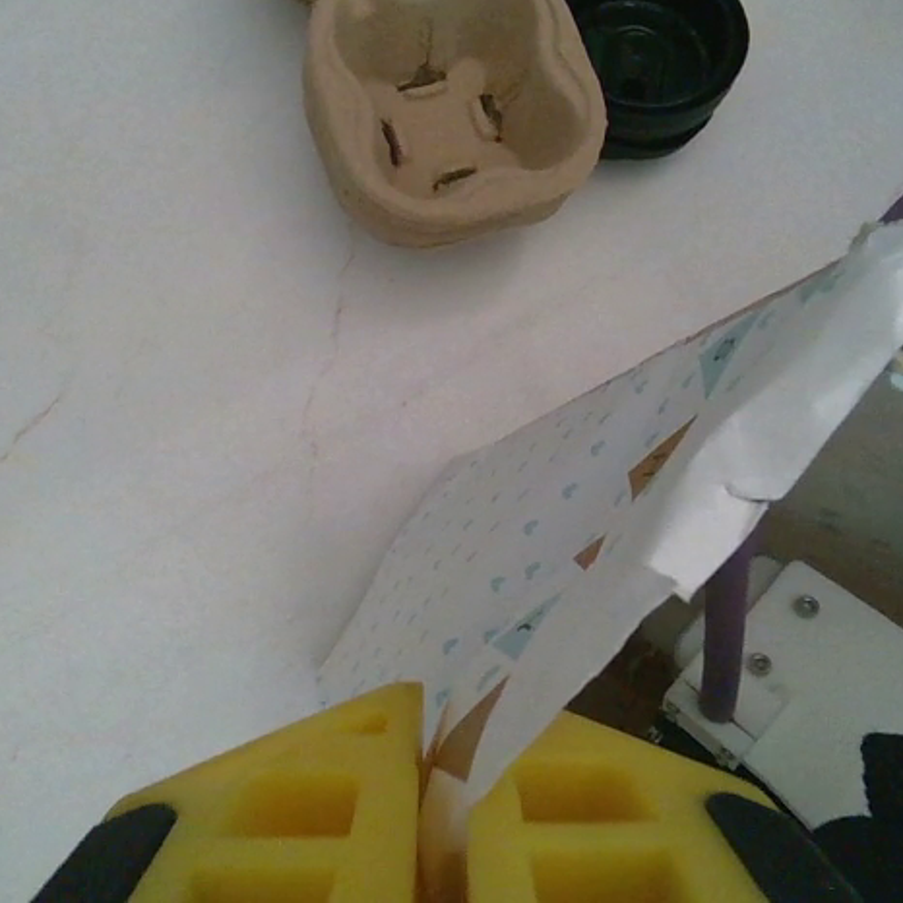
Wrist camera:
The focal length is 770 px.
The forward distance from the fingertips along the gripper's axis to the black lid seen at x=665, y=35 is 328mm.
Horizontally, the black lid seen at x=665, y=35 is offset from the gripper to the right.
